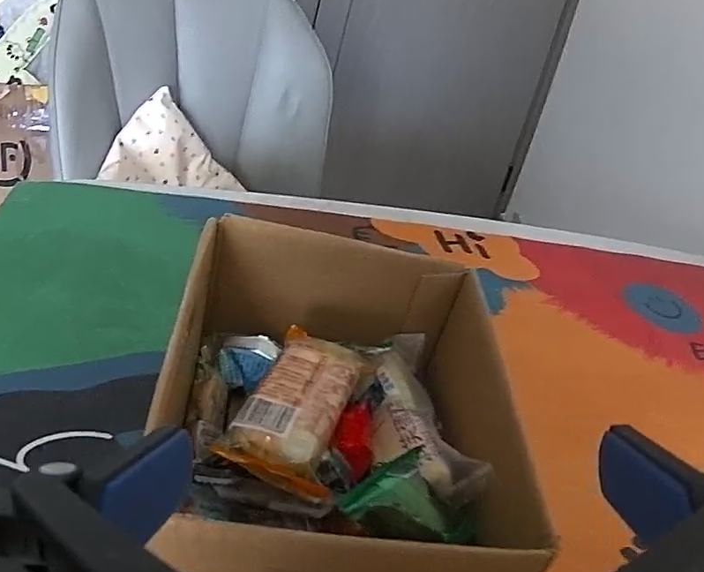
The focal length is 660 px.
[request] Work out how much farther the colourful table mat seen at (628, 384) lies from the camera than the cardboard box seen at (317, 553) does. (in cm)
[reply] 28.4 centimeters.
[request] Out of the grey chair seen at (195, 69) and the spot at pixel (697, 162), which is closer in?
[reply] The grey chair seen at (195, 69).
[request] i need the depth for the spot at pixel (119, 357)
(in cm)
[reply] 40.0 centimeters.
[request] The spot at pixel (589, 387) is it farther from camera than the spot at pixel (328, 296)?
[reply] Yes.
